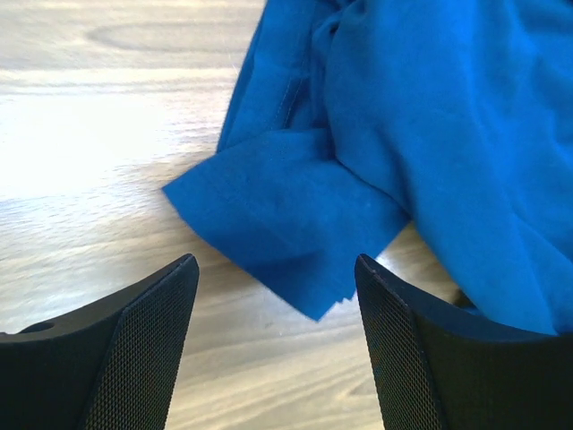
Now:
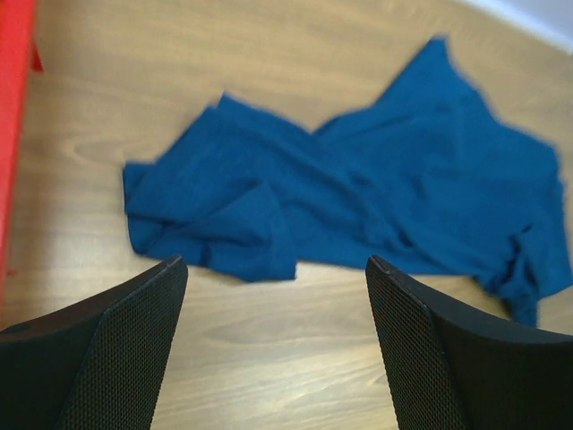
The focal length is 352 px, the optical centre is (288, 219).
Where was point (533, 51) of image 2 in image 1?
out of view
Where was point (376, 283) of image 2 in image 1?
on the gripper
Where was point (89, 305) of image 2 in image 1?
on the gripper
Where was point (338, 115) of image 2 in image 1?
out of view
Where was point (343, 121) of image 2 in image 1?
out of view
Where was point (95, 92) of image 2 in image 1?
out of view
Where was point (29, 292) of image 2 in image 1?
out of view
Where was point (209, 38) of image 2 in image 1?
out of view
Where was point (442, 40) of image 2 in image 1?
out of view
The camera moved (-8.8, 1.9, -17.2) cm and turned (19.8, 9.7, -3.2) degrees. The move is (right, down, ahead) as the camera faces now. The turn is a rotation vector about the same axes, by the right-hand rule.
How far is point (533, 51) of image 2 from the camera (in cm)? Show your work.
Same point in image 1: out of view, so can't triangulate
Estimated depth: about 60.1 cm
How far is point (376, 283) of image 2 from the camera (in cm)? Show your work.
Same point in image 1: it moves with the camera, so can't triangulate
Estimated depth: about 13.4 cm
